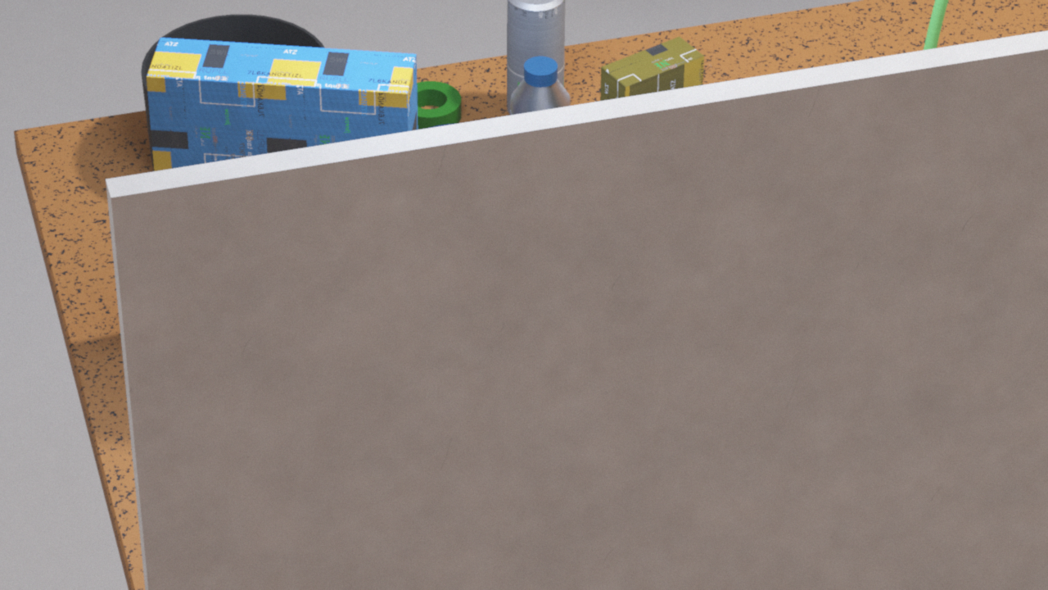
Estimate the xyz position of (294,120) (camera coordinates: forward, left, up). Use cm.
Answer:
(254.3, 18.2, 13.8)

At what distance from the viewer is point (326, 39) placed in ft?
15.124

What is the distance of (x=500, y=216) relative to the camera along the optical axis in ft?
6.935

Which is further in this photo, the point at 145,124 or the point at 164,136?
the point at 145,124

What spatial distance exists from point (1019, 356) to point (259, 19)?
92.1 centimetres

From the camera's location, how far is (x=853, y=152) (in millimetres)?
2162

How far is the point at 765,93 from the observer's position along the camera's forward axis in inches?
83.10

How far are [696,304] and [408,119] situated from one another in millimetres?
417

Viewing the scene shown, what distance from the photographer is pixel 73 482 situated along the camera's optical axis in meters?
3.874

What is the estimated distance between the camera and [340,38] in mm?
4613

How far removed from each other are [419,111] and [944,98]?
2.948 ft

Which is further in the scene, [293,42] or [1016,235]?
[293,42]

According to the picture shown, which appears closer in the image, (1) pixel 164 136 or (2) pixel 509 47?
(1) pixel 164 136

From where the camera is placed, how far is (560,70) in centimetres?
295.7

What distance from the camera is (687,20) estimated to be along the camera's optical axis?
465.3 centimetres

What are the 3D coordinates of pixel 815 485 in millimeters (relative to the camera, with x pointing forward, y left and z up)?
(2349, -213, -139)

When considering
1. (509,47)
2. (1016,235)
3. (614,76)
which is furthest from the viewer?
(509,47)

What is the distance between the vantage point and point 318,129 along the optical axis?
8.351 feet

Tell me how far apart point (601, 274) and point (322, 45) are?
0.814m

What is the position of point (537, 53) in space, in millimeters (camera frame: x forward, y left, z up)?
(2930, -12, 220)

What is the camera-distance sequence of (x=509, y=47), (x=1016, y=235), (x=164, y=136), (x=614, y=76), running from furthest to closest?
(x=509, y=47) → (x=614, y=76) → (x=164, y=136) → (x=1016, y=235)

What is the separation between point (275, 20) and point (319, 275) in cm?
88.5
